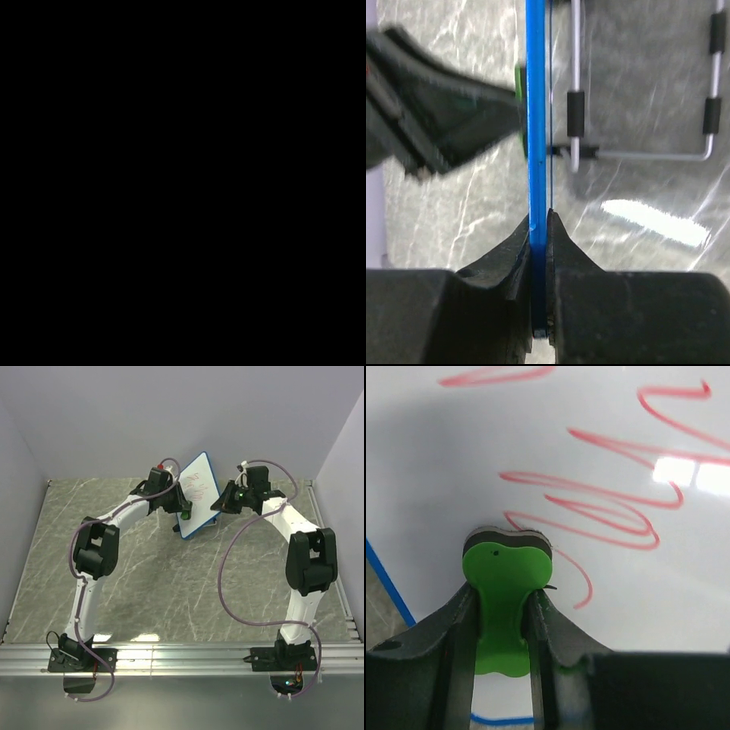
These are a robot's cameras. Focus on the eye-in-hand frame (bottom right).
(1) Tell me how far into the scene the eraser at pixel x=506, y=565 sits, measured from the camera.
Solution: 12.3 cm.
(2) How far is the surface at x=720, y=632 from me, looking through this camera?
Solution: 20.7 cm.
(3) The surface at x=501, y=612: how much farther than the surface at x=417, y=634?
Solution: 5.0 cm.
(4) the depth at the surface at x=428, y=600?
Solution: 18.1 cm.
